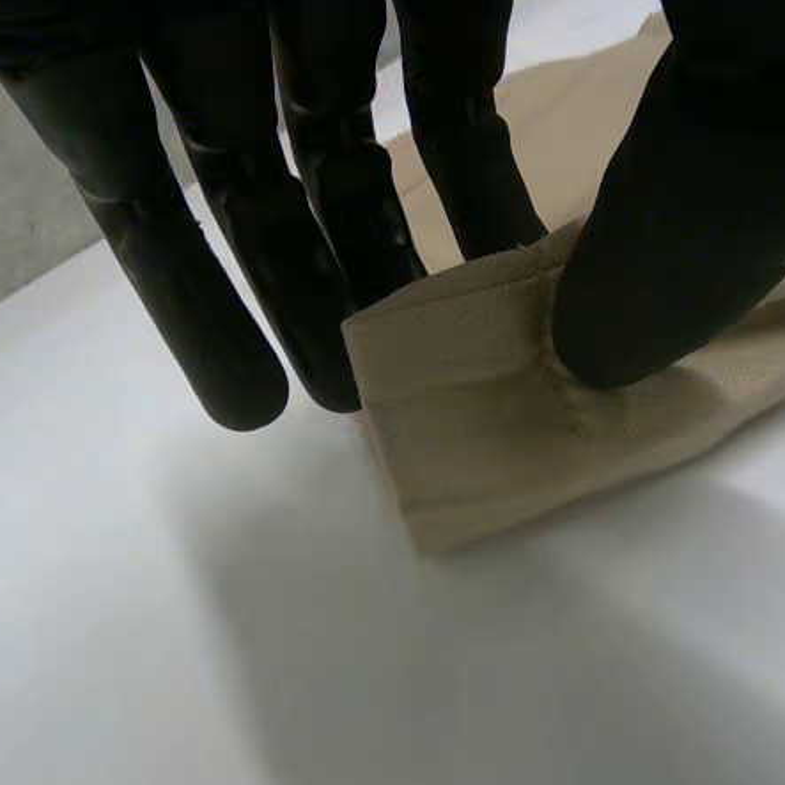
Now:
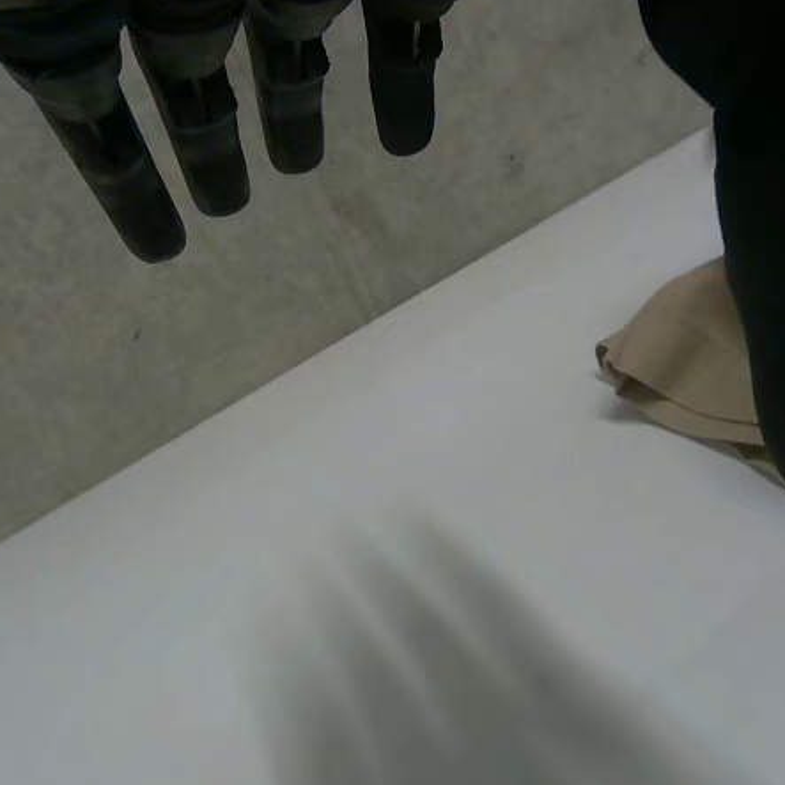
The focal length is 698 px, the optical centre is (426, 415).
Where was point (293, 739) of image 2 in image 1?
[190, 573]
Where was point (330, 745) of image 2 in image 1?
[245, 572]
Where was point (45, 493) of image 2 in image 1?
out of view
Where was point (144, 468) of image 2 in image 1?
out of view
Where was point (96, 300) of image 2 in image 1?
out of view
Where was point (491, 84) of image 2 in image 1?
out of view
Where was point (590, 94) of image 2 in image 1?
out of view
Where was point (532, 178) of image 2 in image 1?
out of view
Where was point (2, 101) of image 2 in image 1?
out of view
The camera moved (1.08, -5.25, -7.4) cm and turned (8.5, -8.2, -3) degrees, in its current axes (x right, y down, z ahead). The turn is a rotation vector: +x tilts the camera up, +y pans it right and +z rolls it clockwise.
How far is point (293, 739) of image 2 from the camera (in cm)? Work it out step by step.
Match in image 1: (190, 573)
Lens distortion: small
With the camera's turn undone = (190, 573) rotated by (-8.5, 8.2, 3) degrees = (279, 668)
Disparity in y = 668 - 739 = -71 px
Pixels from centre = 668 - 415 = 253 px
Depth = (focal length × move down - pixels from centre × move ahead) / disparity = (698 × (-5.25) - 253 × (-7.4)) / (-71) = (-3664.5 - (-1872.2)) / (-71) = -1792.3 / (-71) = 25.2 cm
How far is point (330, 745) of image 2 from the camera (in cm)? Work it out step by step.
Match in image 1: (245, 572)
Lens distortion: small
With the camera's turn undone = (245, 572) rotated by (-8.5, 8.2, 3) degrees = (332, 672)
Disparity in y = 672 - 745 = -73 px
Pixels from centre = 672 - 415 = 257 px
Depth = (focal length × move down - pixels from centre × move ahead) / disparity = (698 × (-5.25) - 257 × (-7.4)) / (-73) = (-3664.5 - (-1901.8)) / (-73) = -1762.7 / (-73) = 24.1 cm
